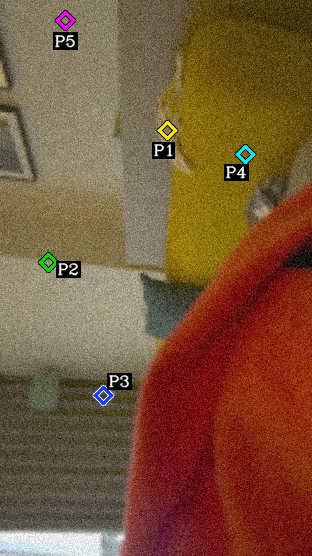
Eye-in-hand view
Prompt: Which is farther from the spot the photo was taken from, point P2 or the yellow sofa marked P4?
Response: point P2

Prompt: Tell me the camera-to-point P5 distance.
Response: 148 centimetres

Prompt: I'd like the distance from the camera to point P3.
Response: 363 centimetres

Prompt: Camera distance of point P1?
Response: 123 centimetres

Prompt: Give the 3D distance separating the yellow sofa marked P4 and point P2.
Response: 141 centimetres

